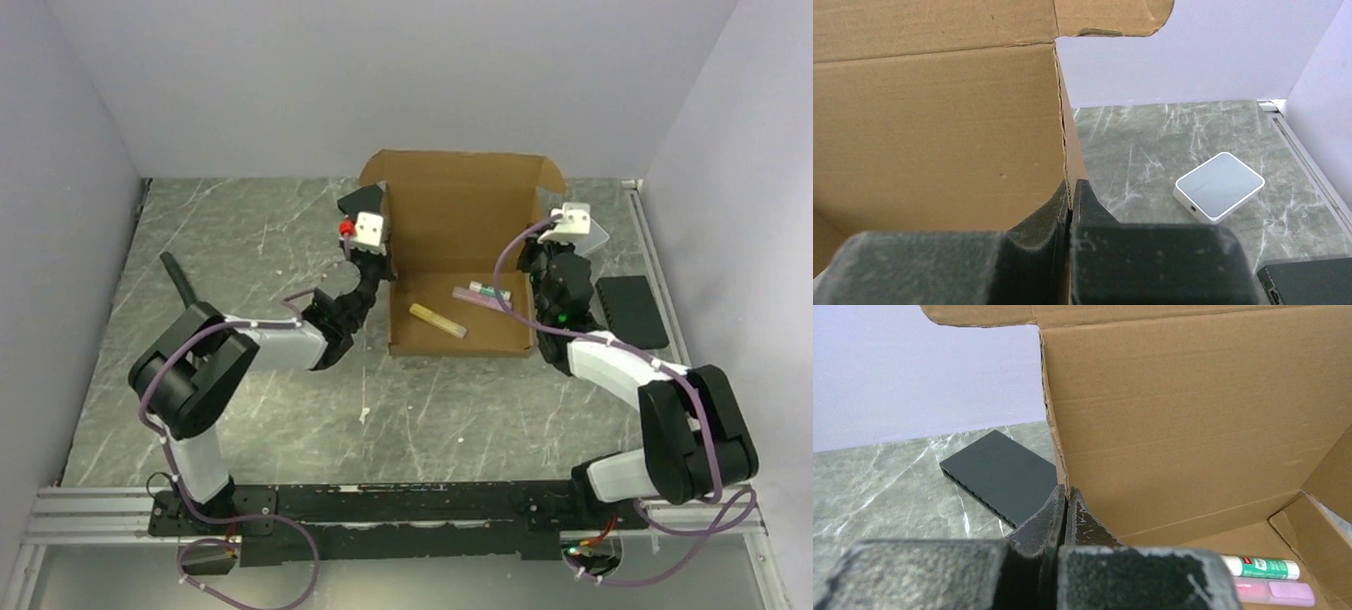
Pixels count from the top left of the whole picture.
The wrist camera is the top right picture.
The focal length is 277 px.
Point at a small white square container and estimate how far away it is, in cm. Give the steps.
Location: (1220, 185)
Edge pixels: (1202, 164), (1235, 209)
Size in the image = √((1235 − 1202)² + (209 − 164)²) = 56 px
Physical size ≈ 7.2 cm
Depth = focal length × physical size ÷ size in the image = 277 × 7.2 ÷ 56 = 35.6 cm
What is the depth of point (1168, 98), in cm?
50.9
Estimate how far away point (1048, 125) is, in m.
0.153
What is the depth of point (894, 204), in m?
0.219
